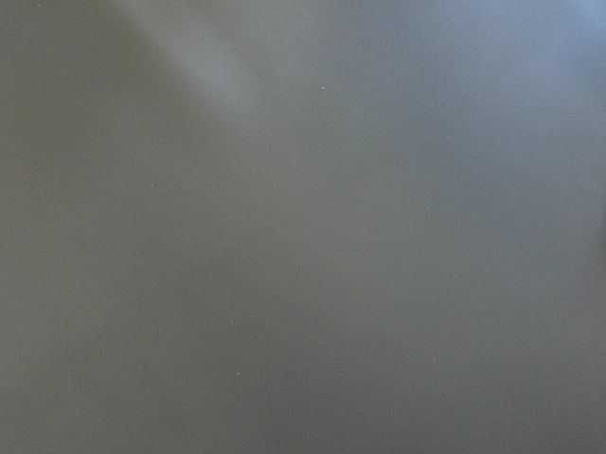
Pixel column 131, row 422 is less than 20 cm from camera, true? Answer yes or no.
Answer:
no
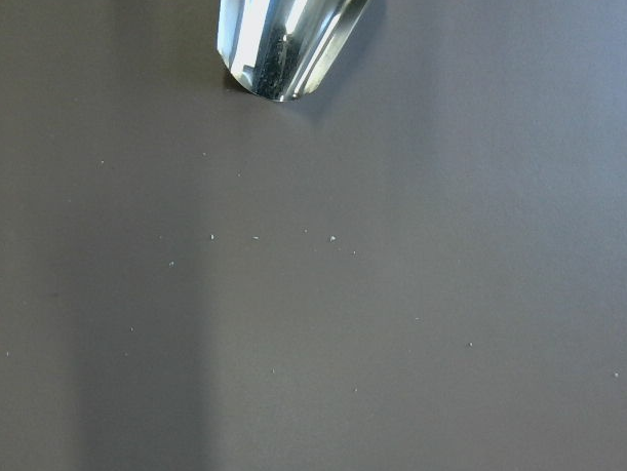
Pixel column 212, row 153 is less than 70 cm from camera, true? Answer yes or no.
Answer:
yes
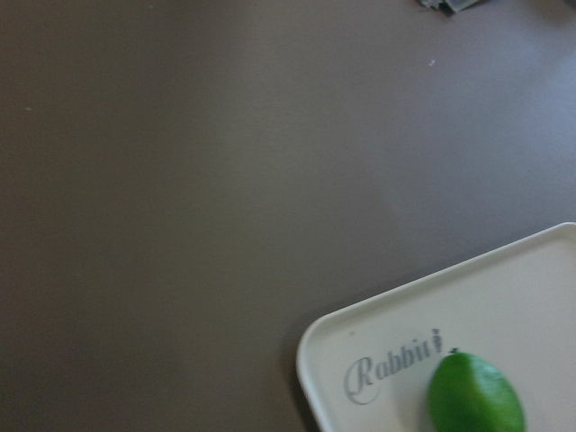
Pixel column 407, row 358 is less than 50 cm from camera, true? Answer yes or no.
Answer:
yes
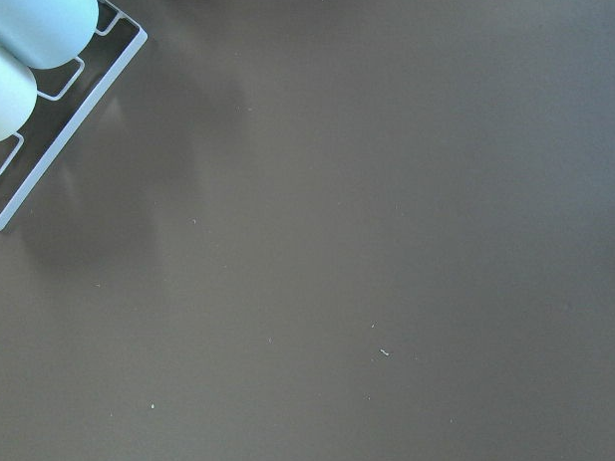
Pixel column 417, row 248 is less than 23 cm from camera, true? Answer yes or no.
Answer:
no
